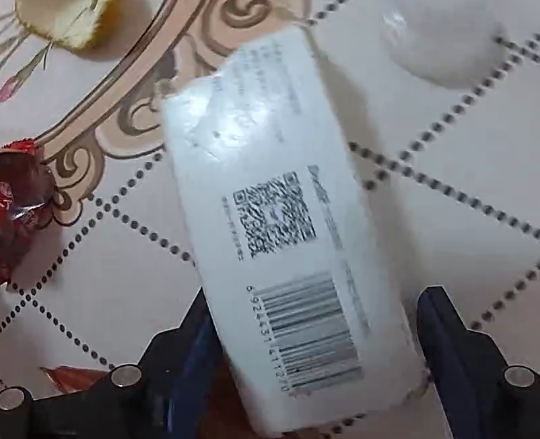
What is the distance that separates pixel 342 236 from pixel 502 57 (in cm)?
9.0

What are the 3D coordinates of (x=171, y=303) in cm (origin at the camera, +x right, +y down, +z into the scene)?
(-3.7, 3.1, 15.1)

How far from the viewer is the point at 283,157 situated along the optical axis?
100 millimetres

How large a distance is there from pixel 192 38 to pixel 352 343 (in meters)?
0.12

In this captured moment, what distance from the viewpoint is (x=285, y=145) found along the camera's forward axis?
0.329ft

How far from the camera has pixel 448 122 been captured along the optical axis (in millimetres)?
125

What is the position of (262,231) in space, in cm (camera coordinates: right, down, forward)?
(-0.2, 0.3, 10.0)

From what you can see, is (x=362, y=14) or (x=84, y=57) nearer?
(x=362, y=14)

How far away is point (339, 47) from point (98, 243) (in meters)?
0.12

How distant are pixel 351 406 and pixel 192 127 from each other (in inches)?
3.19

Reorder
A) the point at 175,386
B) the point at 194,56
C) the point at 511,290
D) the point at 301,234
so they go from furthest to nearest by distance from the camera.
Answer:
the point at 194,56
the point at 511,290
the point at 301,234
the point at 175,386

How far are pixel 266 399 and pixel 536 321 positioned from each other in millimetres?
93

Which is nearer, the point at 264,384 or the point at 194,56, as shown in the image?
the point at 264,384

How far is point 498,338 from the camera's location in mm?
121

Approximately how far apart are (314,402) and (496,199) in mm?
86

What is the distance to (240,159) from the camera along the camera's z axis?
0.339 feet

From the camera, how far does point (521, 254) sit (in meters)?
0.12

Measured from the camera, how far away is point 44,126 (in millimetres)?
169

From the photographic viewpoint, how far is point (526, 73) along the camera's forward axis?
11.7 centimetres

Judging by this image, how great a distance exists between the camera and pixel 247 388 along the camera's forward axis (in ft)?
0.32

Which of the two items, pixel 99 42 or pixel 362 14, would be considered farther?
pixel 99 42

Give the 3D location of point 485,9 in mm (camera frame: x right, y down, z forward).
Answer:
(75, -75, 121)

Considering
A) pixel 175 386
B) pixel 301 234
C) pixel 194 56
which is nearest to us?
pixel 175 386
